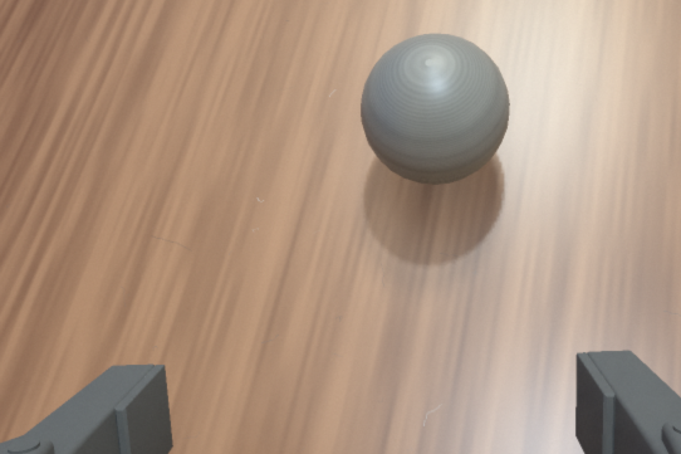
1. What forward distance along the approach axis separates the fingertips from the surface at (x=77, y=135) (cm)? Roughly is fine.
10 centimetres
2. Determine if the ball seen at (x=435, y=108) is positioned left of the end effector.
no
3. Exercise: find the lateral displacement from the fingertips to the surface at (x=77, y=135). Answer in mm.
left by 105 millimetres
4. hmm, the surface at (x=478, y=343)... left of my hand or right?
right
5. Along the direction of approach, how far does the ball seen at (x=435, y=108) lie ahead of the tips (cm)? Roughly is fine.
4 centimetres
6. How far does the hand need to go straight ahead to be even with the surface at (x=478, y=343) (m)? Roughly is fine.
0.05 metres
